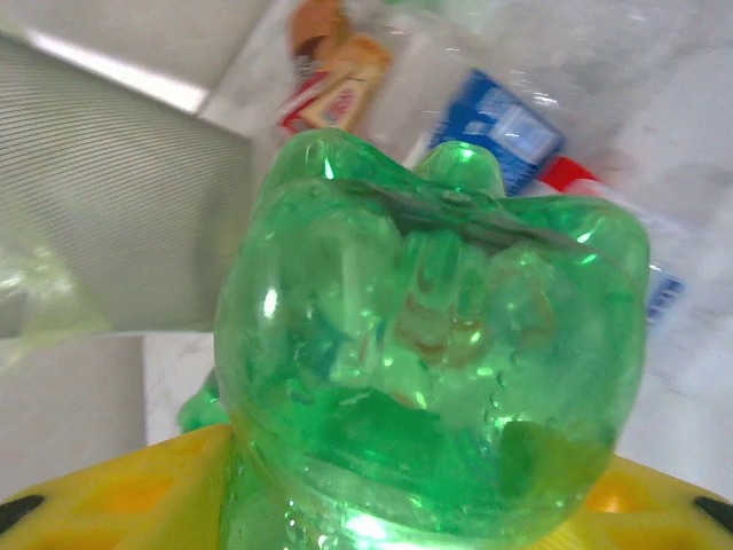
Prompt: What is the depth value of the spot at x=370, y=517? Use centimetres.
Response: roughly 6.6cm

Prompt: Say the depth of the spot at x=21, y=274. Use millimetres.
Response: roughly 272mm

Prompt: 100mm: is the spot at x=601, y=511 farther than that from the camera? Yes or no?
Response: no

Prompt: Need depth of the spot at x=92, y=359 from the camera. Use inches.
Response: roughly 29.1in

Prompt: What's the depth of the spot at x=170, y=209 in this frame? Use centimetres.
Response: roughly 34.7cm

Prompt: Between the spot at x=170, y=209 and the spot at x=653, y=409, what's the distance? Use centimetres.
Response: roughly 33.8cm

